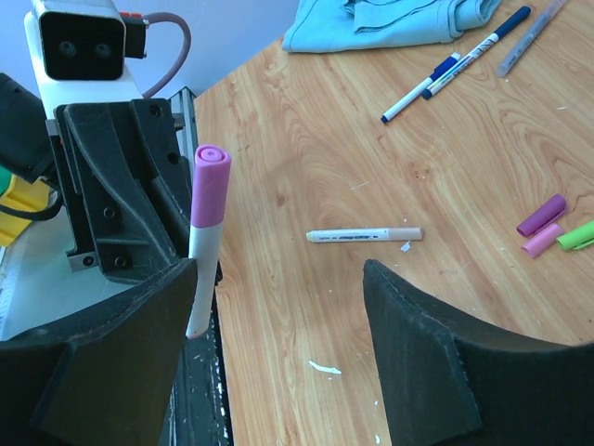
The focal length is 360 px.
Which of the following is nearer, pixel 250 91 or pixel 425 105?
pixel 425 105

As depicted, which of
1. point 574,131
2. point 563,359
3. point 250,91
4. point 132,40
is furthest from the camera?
point 250,91

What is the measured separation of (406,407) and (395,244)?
272 millimetres

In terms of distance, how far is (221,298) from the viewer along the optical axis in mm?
432

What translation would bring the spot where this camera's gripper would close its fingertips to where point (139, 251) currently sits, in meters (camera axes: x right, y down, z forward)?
(-0.079, -0.003, 0.049)

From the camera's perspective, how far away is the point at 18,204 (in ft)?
2.493

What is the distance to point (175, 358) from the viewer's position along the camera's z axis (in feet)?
0.402

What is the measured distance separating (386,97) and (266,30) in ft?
1.121

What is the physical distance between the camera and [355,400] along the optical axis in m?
0.306

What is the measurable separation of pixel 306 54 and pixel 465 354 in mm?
594

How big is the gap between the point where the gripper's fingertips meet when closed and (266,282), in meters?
0.266

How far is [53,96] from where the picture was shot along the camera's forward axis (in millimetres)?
205

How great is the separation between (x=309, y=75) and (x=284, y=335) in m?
0.384

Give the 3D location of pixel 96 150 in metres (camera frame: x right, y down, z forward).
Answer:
(-0.104, -0.037, 0.190)

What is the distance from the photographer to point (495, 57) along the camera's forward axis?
1.297ft

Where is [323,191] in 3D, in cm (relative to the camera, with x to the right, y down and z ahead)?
(3.5, -3.4, 42.9)

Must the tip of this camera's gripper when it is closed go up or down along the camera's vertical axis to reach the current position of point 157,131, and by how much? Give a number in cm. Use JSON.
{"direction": "up", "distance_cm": 7.2}

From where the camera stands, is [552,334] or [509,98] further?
[509,98]

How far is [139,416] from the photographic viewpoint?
0.094 metres

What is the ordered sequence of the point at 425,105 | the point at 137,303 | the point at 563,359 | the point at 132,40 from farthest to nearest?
the point at 425,105 > the point at 132,40 > the point at 137,303 > the point at 563,359

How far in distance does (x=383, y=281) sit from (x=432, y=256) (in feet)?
0.769

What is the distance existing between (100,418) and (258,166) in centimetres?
45.0

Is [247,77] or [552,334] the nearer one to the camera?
[552,334]

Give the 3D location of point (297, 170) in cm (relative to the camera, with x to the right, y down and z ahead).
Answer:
(0.4, -6.5, 46.8)

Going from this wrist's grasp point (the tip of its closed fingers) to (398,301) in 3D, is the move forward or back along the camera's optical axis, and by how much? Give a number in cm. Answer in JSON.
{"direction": "back", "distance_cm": 5.0}

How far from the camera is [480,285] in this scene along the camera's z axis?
298mm

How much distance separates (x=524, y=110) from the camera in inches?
13.77
